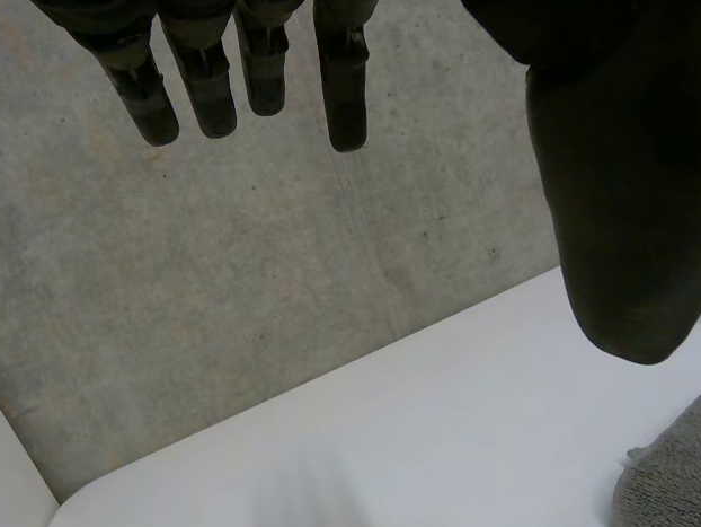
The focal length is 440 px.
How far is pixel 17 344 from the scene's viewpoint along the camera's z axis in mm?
607

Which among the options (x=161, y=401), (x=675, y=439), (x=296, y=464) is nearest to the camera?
(x=675, y=439)

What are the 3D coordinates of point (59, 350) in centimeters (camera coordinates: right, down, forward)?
(-41.2, 12.3, 62.1)

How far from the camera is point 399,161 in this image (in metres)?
0.71

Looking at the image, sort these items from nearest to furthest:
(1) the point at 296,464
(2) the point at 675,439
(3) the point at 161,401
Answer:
(2) the point at 675,439 → (1) the point at 296,464 → (3) the point at 161,401

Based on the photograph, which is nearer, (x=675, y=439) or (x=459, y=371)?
(x=675, y=439)

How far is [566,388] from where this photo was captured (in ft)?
1.57

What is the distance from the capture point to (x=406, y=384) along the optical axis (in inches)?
23.82

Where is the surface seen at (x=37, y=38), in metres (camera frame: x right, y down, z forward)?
(-0.398, -0.286, 0.562)

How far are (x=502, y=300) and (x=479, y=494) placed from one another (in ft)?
1.38

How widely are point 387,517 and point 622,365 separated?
0.30 meters

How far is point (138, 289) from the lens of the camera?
2.090 feet

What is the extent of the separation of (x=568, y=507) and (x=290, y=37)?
25.77 inches

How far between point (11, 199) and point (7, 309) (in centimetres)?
15.0

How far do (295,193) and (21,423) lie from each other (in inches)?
20.06

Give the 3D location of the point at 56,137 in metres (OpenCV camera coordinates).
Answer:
(-0.389, -0.168, 0.584)

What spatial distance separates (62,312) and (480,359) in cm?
58.4

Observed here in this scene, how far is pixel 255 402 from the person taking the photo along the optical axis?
70.5cm

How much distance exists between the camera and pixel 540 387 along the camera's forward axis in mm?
497

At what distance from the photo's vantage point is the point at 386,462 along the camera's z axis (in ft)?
1.54

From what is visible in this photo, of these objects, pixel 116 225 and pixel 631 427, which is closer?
pixel 631 427

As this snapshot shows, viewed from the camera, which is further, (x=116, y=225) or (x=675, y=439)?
(x=116, y=225)

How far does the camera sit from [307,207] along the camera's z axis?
0.68m
